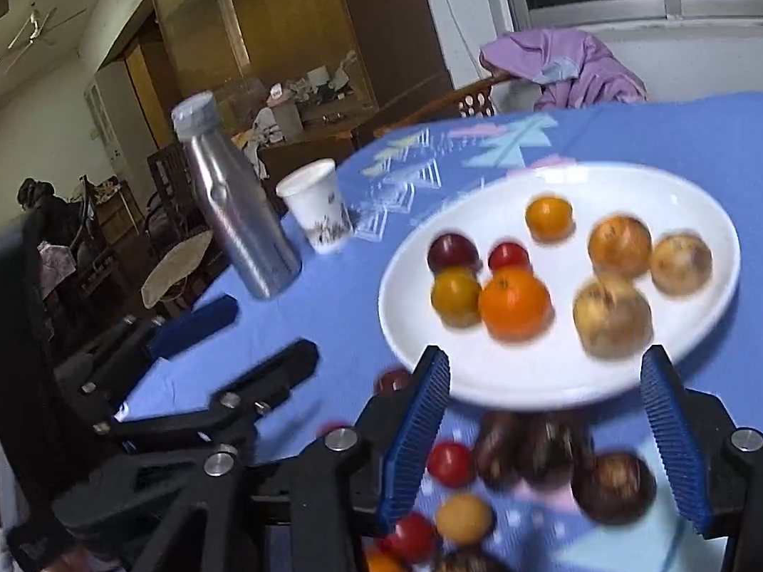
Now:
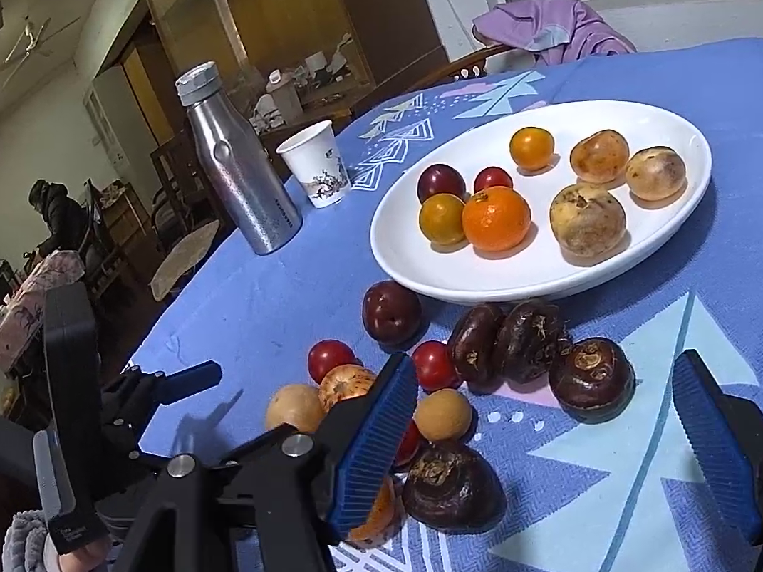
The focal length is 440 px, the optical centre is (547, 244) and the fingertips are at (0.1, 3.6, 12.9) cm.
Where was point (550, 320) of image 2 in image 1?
[575, 431]
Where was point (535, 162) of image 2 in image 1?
[552, 234]
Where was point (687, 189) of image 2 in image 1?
[713, 283]
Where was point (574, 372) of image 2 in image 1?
[600, 488]
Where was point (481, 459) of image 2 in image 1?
[502, 562]
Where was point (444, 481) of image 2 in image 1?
out of view
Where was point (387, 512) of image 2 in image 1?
out of view
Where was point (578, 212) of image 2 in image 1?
[605, 313]
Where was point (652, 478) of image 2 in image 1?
out of view
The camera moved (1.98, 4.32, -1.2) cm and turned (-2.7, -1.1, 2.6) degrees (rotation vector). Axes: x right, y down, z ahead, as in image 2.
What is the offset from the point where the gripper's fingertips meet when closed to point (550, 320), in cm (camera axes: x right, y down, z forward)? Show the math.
In image 1: (575, 431)
Lens distortion: too large to triangulate
Depth ≈ 20.9 cm
Right of the camera = (x - centre x) · depth / focal length = (550 - 547) · 20.9 / 440 = 0.1 cm
Down from the camera = (y - centre y) · depth / focal length = (320 - 244) · 20.9 / 440 = 3.6 cm
From the fingertips = (right, down, depth) - fingertips = (0.1, 3.6, 20.9) - (0.1, 3.6, 12.9) = (0.0, 0.0, 8.0) cm
Would closing now pinch that exact spot? no
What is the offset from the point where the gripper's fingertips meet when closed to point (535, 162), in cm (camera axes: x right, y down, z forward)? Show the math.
In image 1: (552, 234)
Lens distortion: small
Without the rotation = (552, 234) rotated by (2.7, 1.1, -2.6) degrees = (560, 213)
Parallax in y = 213 - 162 = 51 px
Pixels from centre = 213 - 244 = -31 px
Depth = (focal length · move down - pixels from centre · move ahead) / parallax = (440 · 4.32 - (-31) · (-1.2)) / 51 = (1900.8 - 37.2) / 51 = 1863.6 / 51 = 36.5 cm
Right of the camera = (x - centre x) · depth / focal length = (535 - 547) · 36.5 / 440 = -1.0 cm
Down from the camera = (y - centre y) · depth / focal length = (162 - 244) · 36.5 / 440 = -6.8 cm
From the fingertips = (right, down, depth) - fingertips = (-1.0, -6.8, 36.5) - (0.1, 3.6, 12.9) = (-1.1, -10.4, 23.6) cm
Would closing now pinch that exact spot? no
